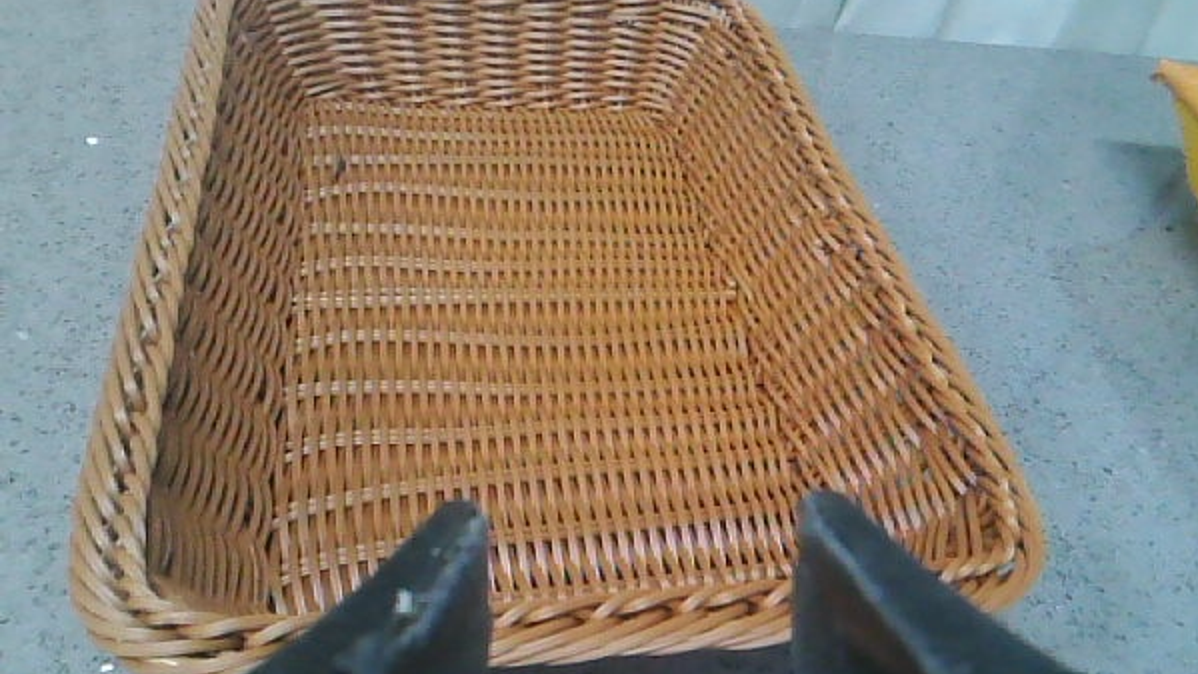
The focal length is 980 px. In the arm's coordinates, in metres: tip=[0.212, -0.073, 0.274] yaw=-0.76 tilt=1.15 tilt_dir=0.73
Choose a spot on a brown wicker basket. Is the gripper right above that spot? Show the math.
Brown wicker basket: pixel (183, 555)
Where the gripper would land: below the image
Gap right in the image: about -0.083 m
Gap up in the image: about 0.070 m
Image right, in the arm's axes = (cos(yaw), sin(yaw)) = (cos(-0.76), sin(-0.76)) = (0.725, -0.689)
Image up, in the arm's axes = (-sin(yaw), cos(yaw)) = (0.689, 0.725)
Move = gap right * image right + gap up * image up = -0.083 * (0.725, -0.689) + 0.070 * (0.689, 0.725) = (-0.012, 0.108) m
Goal = tip + move = (0.212, -0.073) + (-0.012, 0.108) = (0.200, 0.035) m
Distance to move = sqrt((-0.012)^2 + 0.108^2) = 0.109 m
Lined up (within 0.02 m)? 0.109 >= 0.02, so no
